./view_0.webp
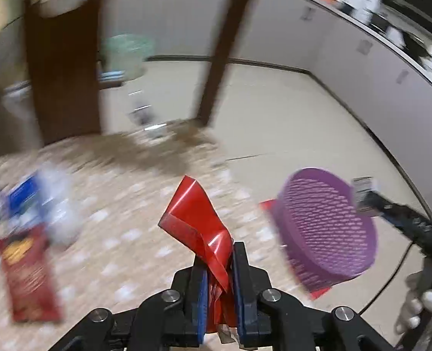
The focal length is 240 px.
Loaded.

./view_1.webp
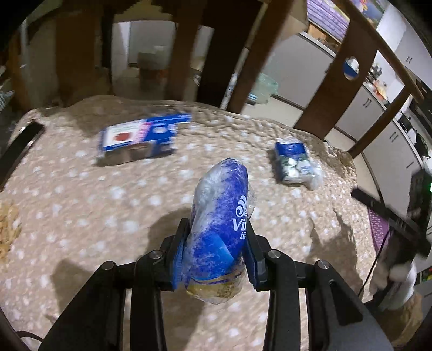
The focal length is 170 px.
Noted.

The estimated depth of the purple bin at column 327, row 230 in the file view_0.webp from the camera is 46.7cm.
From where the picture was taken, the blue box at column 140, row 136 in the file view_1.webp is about 19.0cm away.
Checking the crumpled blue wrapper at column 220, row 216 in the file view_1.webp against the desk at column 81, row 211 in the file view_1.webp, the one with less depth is the crumpled blue wrapper.
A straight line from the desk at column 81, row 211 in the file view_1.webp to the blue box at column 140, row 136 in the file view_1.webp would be 12.0cm long.
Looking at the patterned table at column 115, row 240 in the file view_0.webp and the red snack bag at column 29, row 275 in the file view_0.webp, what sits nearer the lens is the red snack bag.
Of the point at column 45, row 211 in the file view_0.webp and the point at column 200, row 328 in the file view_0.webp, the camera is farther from the point at column 45, row 211 in the file view_0.webp.
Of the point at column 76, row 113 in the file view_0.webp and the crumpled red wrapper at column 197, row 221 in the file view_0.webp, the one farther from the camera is the point at column 76, row 113 in the file view_0.webp.
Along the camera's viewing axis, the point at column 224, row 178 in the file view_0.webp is 31.1cm out.
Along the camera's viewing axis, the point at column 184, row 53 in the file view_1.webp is 16.8cm out.
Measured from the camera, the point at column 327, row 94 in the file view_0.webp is 192.2cm away.
